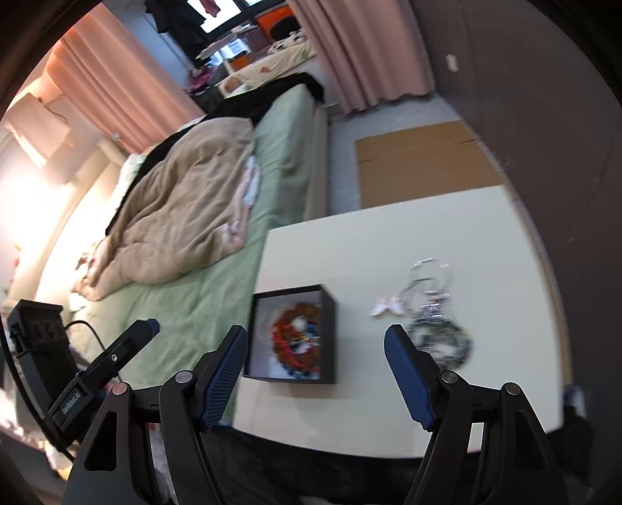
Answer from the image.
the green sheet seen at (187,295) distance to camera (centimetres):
48
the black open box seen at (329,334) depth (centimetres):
28
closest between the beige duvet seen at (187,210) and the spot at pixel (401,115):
beige duvet seen at (187,210)
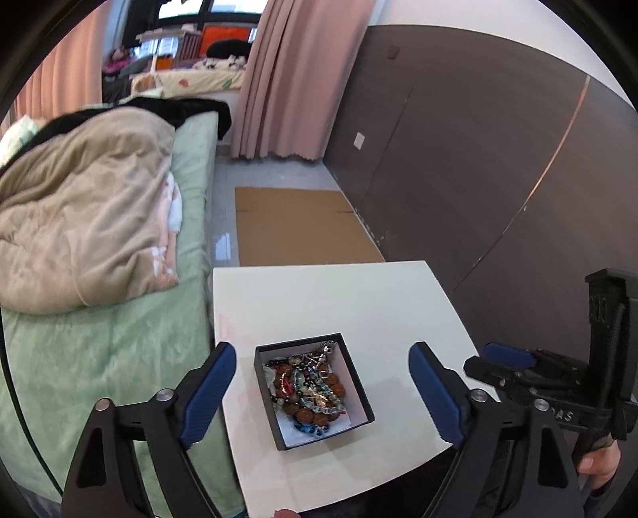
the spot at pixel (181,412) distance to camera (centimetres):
6
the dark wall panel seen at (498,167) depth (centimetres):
57
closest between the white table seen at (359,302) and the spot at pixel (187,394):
spot at pixel (187,394)
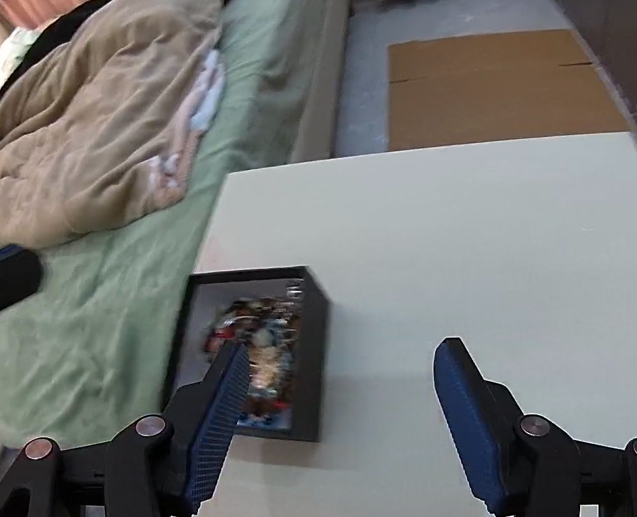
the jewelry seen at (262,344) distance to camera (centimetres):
30
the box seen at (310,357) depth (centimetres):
26
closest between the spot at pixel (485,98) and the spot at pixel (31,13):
spot at pixel (485,98)
